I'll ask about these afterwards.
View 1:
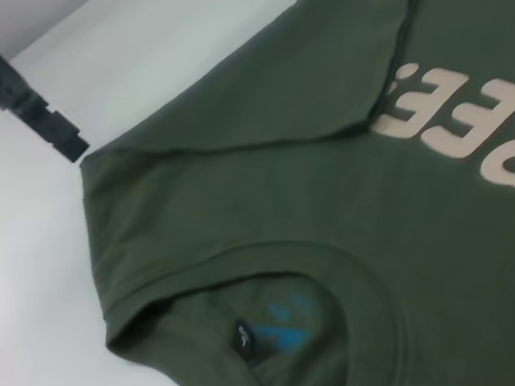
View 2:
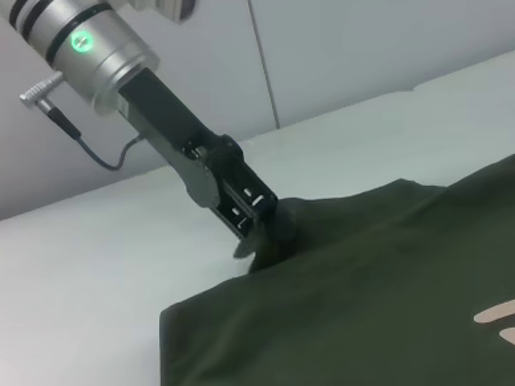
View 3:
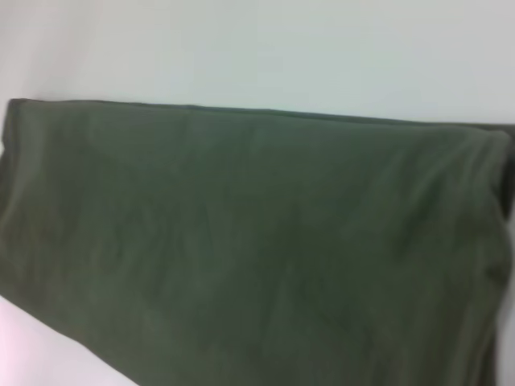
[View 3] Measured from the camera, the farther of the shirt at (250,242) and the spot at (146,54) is the spot at (146,54).
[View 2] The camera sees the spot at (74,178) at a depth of 0.868 m.
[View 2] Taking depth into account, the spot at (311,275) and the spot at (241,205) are 0.066 m apart.
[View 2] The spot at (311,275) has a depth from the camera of 0.511 m.
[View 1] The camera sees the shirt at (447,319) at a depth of 0.297 m.
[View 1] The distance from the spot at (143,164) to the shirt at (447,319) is 0.262 m.
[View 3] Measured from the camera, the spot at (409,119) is 0.282 m away.
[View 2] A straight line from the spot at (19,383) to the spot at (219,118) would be 0.473 m long.
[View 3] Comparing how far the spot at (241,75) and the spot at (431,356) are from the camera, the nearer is the spot at (431,356).
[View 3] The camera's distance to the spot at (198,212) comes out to 0.371 m.
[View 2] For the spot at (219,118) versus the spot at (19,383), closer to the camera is the spot at (19,383).
